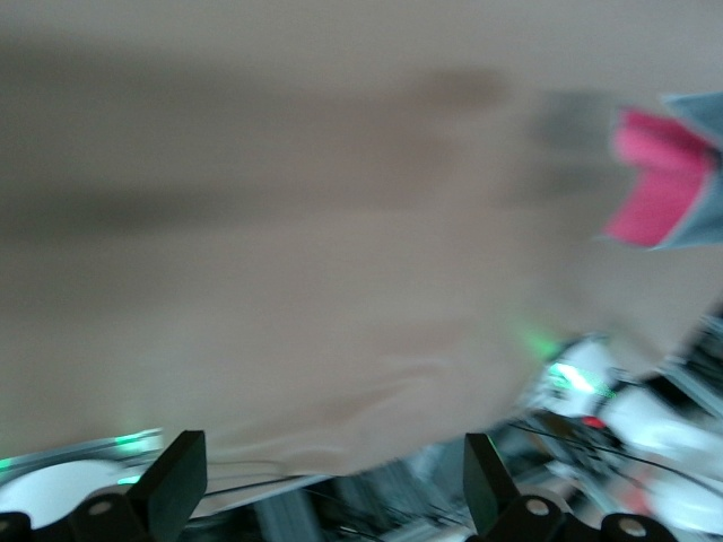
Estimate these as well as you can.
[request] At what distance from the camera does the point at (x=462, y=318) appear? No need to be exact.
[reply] roughly 753 mm
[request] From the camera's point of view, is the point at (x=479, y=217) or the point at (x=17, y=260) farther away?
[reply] the point at (x=479, y=217)
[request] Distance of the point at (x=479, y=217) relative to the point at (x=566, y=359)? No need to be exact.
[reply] roughly 570 mm
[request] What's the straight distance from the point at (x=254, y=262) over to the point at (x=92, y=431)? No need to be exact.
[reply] roughly 299 mm
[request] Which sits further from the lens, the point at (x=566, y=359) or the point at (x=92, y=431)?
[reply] the point at (x=566, y=359)
